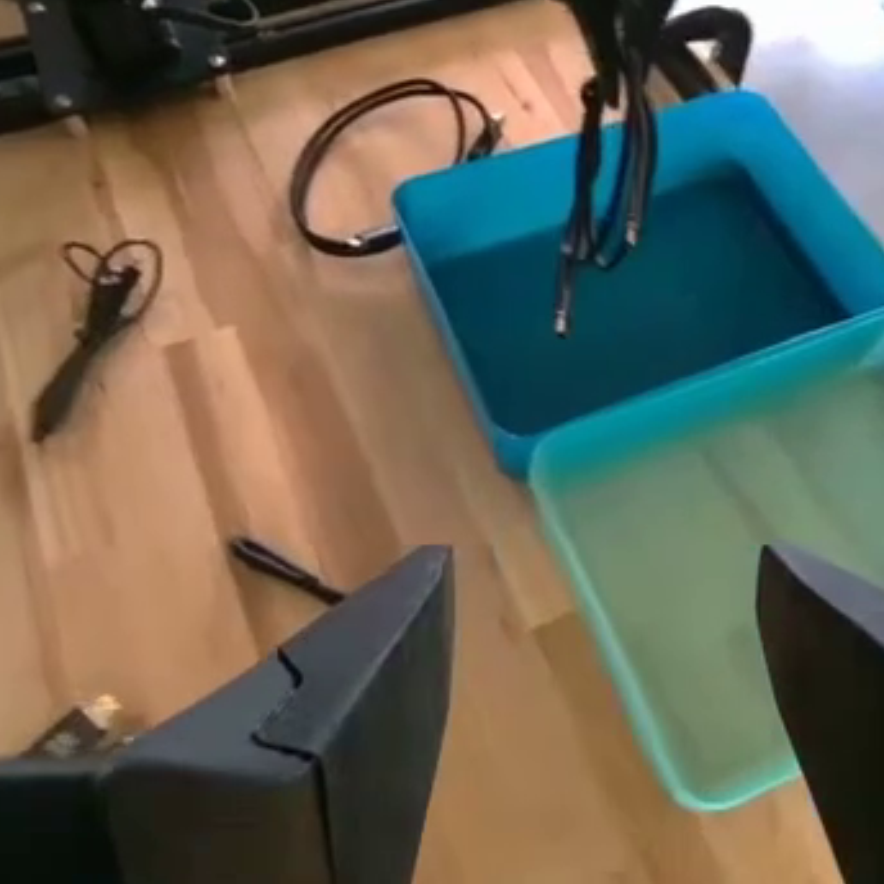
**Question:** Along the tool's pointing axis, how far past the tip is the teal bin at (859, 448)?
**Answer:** About 36.5 cm.

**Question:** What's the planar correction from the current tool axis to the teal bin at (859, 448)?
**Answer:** 18.0 cm to the right and 12.7 cm down.

